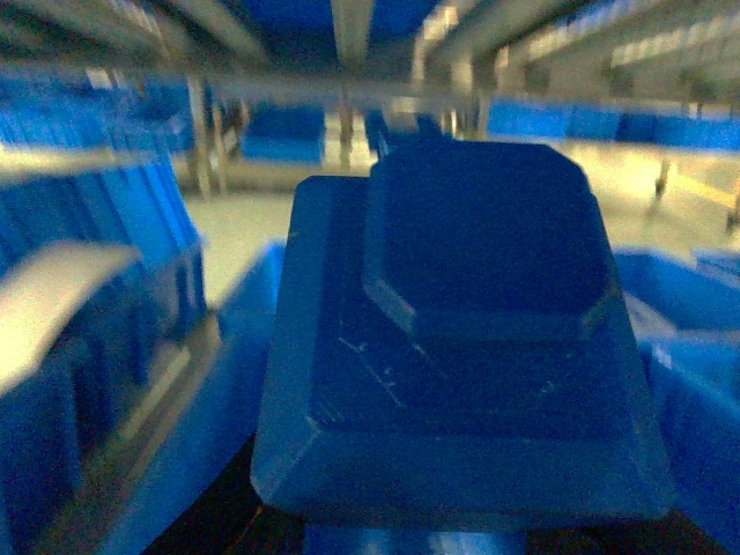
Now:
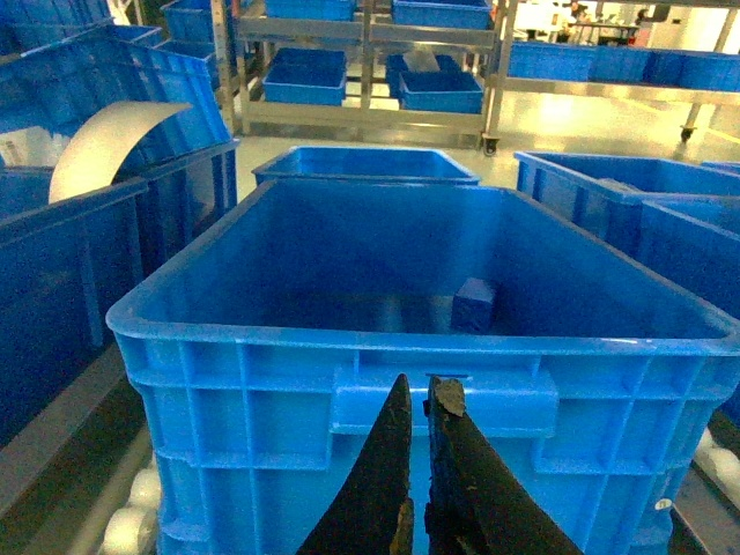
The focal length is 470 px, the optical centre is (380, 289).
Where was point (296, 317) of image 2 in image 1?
hidden
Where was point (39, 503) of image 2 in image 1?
out of view
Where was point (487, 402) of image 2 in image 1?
out of view
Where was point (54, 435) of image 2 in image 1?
out of view
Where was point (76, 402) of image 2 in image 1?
out of view
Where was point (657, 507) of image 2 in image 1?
out of view
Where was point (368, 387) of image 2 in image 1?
out of view
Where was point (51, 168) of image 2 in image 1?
out of view
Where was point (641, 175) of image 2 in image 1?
[639, 269]
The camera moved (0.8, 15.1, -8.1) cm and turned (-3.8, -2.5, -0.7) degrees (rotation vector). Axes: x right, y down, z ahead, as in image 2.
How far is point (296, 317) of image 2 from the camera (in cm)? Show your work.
Match in image 1: hidden, so can't triangulate
Estimated depth: about 57.9 cm
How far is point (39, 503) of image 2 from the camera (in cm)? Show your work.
Match in image 1: out of view, so can't triangulate
Estimated depth: about 31.0 cm
